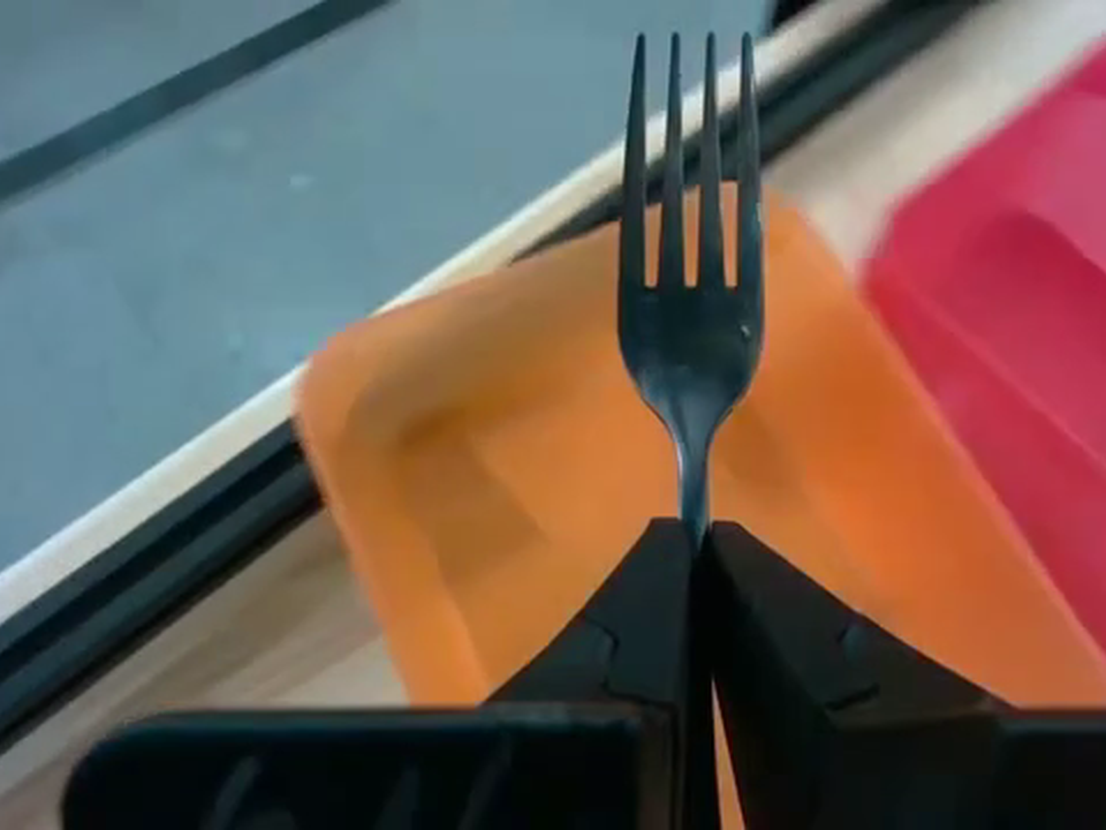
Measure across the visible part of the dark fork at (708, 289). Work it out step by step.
Actual span ≈ 2.1 cm
Endpoints: (618, 289), (761, 289)
Span in the image = 761 − 618 = 143 px
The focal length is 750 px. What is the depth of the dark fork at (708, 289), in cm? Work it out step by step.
Depth = focal length × actual span / span in the image = 750 × 2.1 / 143 = 11.0 cm
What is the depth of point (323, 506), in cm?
21.1
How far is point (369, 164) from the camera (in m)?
1.241
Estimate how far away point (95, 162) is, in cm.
120.5
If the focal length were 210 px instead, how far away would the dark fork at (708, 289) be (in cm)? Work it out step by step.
Depth = focal length × actual span / span in the image = 210 × 2.1 / 143 = 3.1 cm
